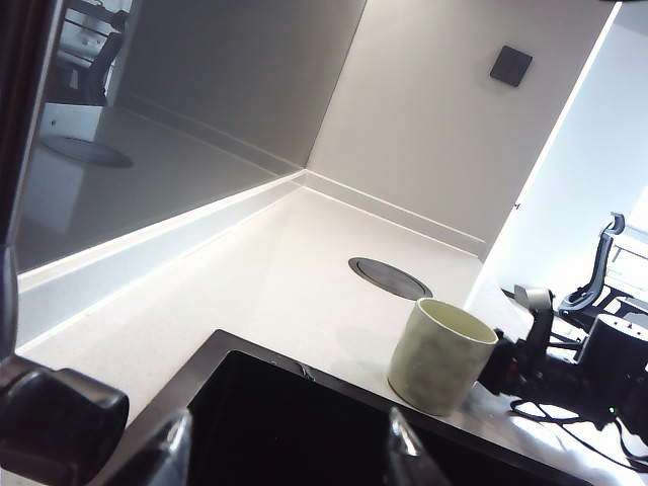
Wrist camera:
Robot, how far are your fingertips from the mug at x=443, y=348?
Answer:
373 millimeters
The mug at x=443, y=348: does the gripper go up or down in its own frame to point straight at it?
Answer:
down
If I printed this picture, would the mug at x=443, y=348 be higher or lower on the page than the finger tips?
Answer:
higher
